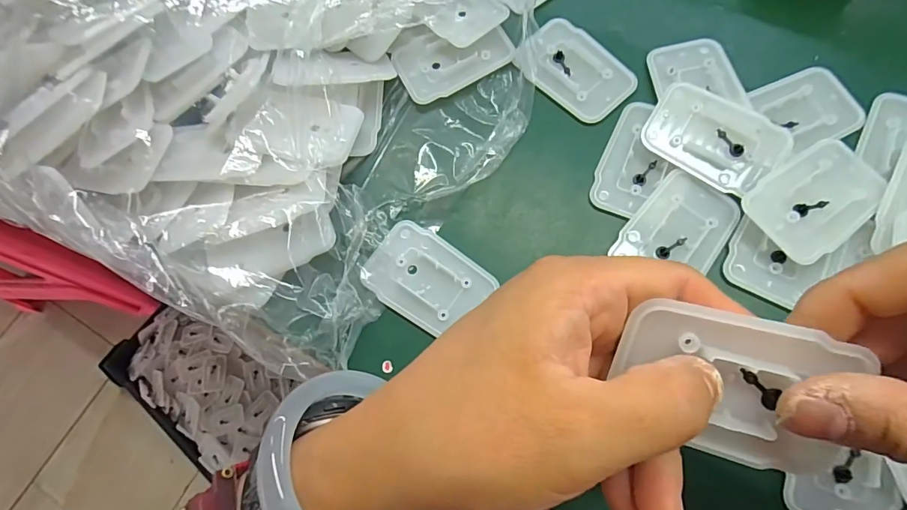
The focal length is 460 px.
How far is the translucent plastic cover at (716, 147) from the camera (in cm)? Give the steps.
Endpoints: (659, 101), (775, 168)
Actual size ~ 7.1 cm
Size in the image = sqrt((775 - 659)**2 + (168 - 101)**2) = 134 px
Depth = focal length * actual size / size in the image = 460 * 7.1 / 134 = 24.4 cm
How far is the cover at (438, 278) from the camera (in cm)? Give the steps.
Endpoints: (381, 242), (474, 308)
Actual size ~ 6.0 cm
Size in the image = sqrt((474 - 381)**2 + (308 - 242)**2) = 114 px
Depth = focal length * actual size / size in the image = 460 * 6.0 / 114 = 24.2 cm
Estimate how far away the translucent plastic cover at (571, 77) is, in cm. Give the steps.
Endpoints: (533, 35), (616, 107)
Actual size ~ 6.5 cm
Size in the image = sqrt((616 - 533)**2 + (107 - 35)**2) = 110 px
Depth = focal length * actual size / size in the image = 460 * 6.5 / 110 = 27.2 cm
